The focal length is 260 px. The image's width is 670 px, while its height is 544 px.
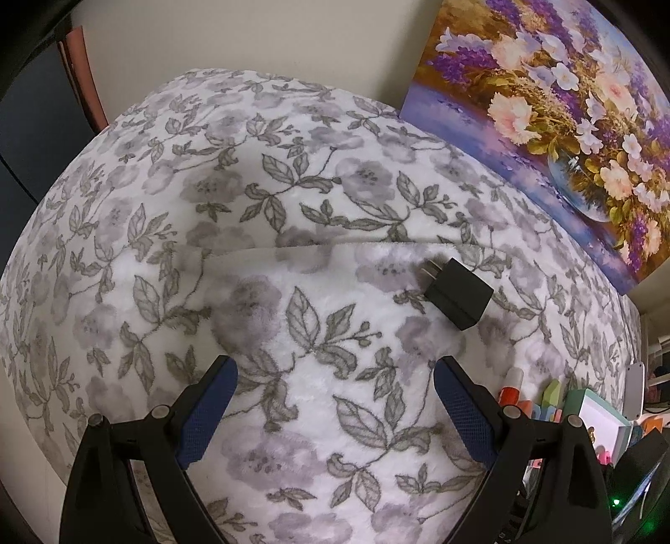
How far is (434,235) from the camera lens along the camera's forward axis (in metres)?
0.247

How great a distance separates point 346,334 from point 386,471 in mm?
121

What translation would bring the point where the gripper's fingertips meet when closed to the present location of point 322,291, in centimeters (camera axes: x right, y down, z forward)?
(-0.9, -3.2, 8.2)

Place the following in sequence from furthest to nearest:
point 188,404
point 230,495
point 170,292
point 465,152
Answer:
point 465,152
point 170,292
point 230,495
point 188,404

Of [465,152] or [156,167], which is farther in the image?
[465,152]

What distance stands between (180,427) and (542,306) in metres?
0.351

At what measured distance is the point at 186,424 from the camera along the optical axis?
2.46 inches

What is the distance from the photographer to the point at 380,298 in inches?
8.53

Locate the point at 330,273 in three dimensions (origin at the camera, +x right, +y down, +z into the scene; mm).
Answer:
(-3, -12, 217)

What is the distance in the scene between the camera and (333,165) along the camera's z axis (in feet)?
0.872

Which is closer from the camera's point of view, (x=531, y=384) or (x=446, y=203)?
(x=531, y=384)

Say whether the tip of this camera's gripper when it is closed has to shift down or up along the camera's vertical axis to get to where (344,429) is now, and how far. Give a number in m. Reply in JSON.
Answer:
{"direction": "down", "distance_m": 0.073}

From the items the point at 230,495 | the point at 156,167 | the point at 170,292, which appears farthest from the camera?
the point at 156,167

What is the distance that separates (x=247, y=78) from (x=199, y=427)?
1.689 feet

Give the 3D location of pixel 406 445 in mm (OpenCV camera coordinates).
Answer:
(59, 128, 175)

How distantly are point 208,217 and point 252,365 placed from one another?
0.479 ft

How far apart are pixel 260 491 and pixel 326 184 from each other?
0.291 metres

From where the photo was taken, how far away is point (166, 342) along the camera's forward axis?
0.587 ft

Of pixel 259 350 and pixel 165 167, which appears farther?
pixel 165 167

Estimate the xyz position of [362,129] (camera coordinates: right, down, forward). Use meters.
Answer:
(0.039, -0.214, 0.298)

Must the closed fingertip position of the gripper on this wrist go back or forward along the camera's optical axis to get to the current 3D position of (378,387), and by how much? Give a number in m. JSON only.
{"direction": "forward", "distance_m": 0.060}

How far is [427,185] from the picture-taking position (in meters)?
0.274

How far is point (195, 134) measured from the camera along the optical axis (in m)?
0.267

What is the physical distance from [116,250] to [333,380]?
25.4cm

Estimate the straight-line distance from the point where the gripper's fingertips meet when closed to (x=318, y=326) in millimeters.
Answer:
73

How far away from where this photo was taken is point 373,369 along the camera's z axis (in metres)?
0.195

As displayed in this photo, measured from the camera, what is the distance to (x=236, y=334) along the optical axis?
19.1cm
